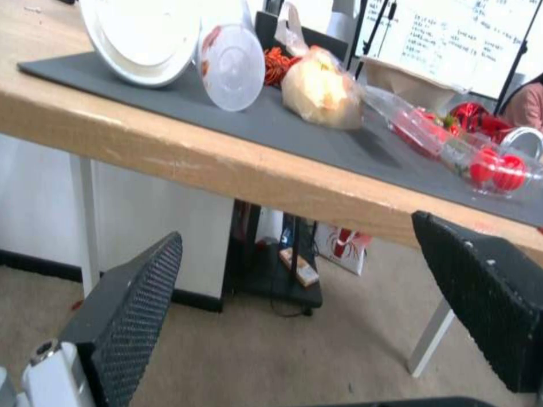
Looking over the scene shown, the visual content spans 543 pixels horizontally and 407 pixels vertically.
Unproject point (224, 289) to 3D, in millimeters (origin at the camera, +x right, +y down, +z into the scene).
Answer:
(-187, 259, 1105)

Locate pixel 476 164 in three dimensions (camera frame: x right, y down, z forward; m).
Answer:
(0.191, -0.027, 0.257)

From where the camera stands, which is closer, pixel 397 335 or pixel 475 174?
pixel 475 174

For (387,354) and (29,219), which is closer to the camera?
(29,219)

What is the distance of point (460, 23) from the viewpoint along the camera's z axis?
229.9 centimetres

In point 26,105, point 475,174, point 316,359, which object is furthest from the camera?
point 316,359

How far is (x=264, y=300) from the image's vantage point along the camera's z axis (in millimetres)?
1146

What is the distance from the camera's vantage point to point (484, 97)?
2538 millimetres

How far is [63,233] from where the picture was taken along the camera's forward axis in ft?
3.005

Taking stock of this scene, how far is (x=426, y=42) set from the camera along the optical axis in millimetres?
2341

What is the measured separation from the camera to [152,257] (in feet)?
0.302

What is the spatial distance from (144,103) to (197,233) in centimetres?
75.4

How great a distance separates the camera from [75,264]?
960 millimetres

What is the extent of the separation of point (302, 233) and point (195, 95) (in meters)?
1.221

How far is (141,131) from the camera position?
168 mm

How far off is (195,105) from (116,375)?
0.604 ft

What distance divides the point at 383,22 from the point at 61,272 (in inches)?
97.25

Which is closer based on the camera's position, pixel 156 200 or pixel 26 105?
pixel 26 105

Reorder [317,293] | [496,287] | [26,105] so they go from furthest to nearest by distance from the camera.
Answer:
[317,293]
[26,105]
[496,287]

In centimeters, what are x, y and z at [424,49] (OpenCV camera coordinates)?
(130.1, -98.5, 236.4)

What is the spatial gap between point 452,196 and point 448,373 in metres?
1.169

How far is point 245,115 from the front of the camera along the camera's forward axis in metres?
0.248

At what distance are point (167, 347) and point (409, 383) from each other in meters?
0.877
